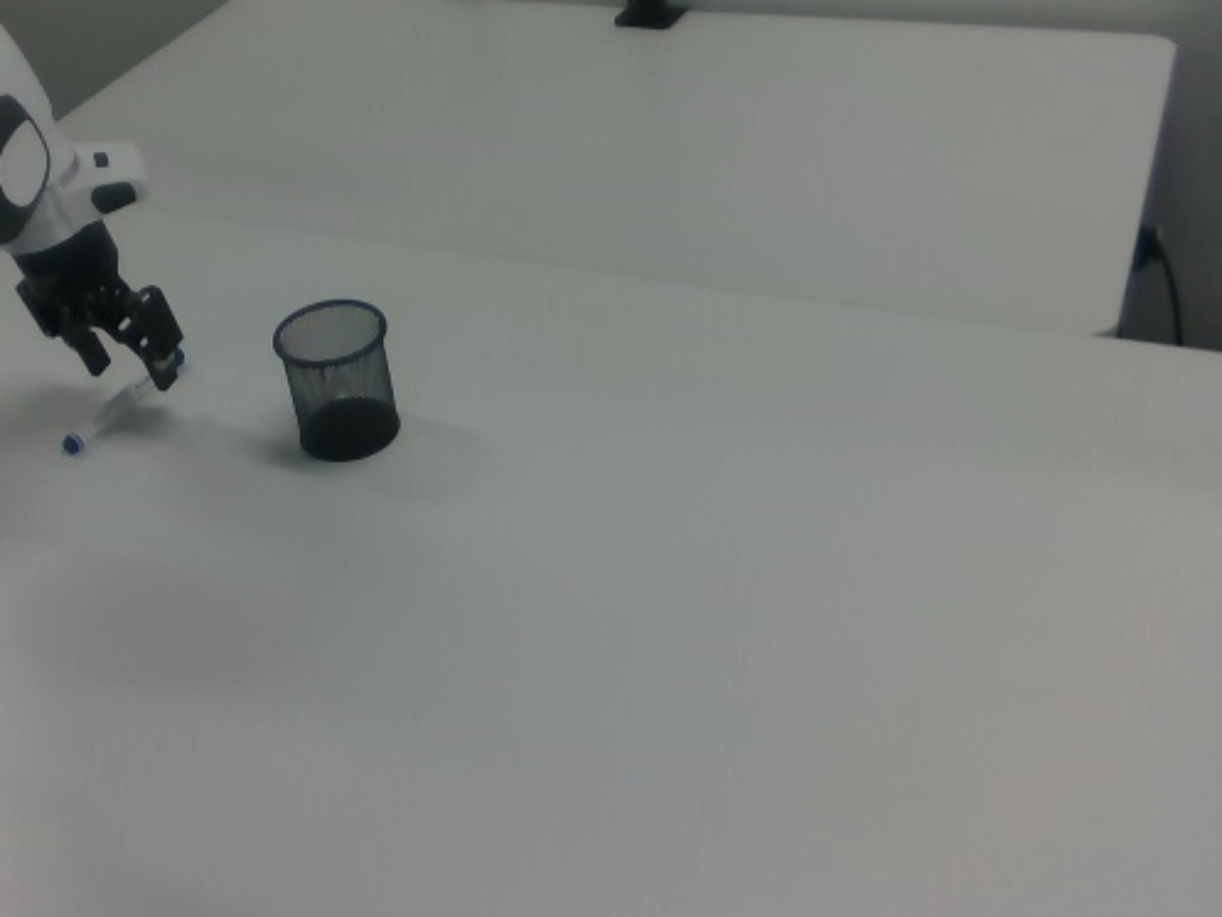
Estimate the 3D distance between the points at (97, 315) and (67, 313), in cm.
3.2
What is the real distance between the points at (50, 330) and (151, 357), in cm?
10.9
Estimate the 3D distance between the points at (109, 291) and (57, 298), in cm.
4.0
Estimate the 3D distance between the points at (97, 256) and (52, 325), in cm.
12.7
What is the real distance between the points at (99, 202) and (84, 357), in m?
0.193
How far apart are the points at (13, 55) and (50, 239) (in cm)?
14.2
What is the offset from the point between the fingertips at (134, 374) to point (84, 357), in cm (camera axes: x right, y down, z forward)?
-4.2, -1.5, 0.0
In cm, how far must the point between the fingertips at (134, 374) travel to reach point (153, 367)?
5.2
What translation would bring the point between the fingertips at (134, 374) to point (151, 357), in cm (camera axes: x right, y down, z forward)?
2.6, -1.6, -5.9
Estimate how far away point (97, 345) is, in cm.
128.7
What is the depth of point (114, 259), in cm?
118.8
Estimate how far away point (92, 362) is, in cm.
128.5
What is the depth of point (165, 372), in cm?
123.5
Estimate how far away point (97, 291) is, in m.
1.186
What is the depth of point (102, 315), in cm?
120.1
